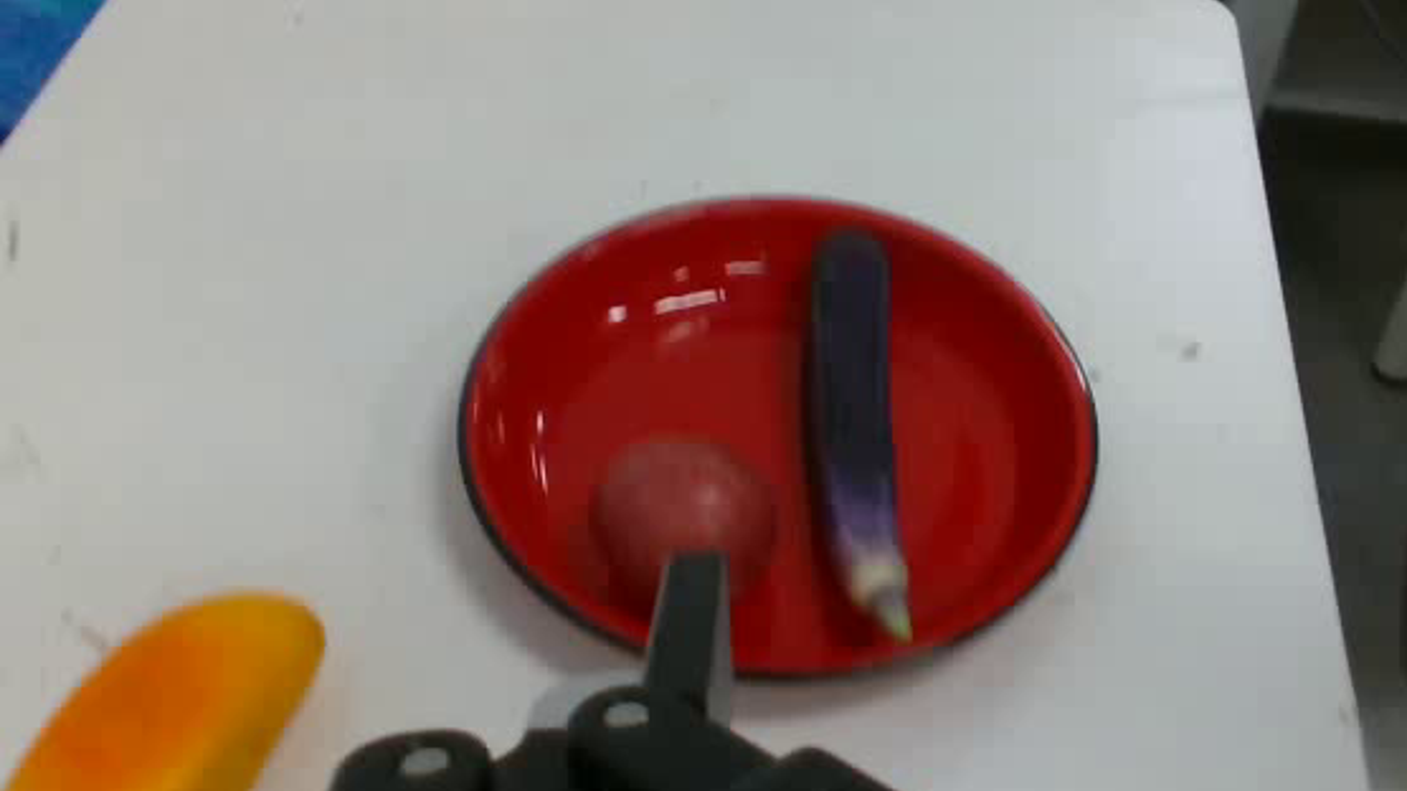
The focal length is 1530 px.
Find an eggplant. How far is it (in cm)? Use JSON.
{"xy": [853, 417], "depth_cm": 57.8}
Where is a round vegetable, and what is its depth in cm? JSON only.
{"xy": [683, 503], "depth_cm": 51.5}
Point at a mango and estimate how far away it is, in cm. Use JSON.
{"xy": [155, 761], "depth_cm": 45.7}
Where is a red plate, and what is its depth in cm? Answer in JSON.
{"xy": [992, 406], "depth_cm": 62.5}
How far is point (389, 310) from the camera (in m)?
0.66
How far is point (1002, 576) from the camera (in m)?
0.54
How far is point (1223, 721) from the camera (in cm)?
52.9
